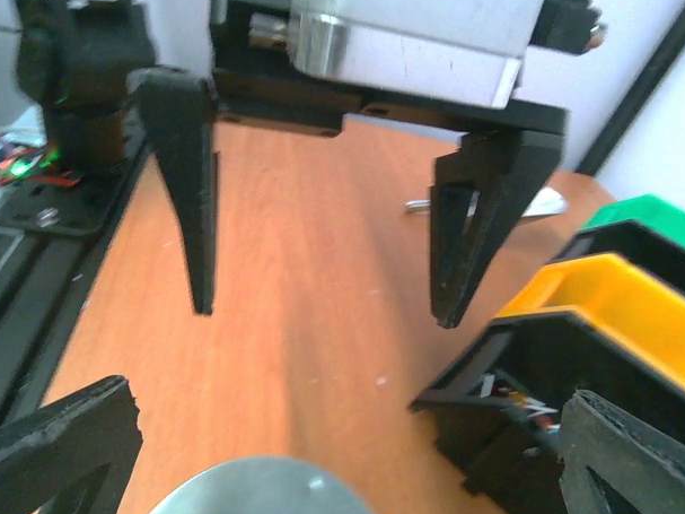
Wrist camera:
Input: Guess how far the orange bin at (617, 288) is from the lens.
Output: Around 38.2 centimeters.
Input: Find the depth of the point at (138, 377).
Output: Around 26.6 centimeters.
Input: Please determine how far apart the point at (138, 377) and the point at (453, 473) are.
Output: Around 20.2 centimeters.
Input: The point at (25, 149) farther than the point at (349, 417) by?
Output: Around 11.0 centimeters.
Input: depth from camera for the point at (453, 473)
Output: Around 27.5 centimeters.
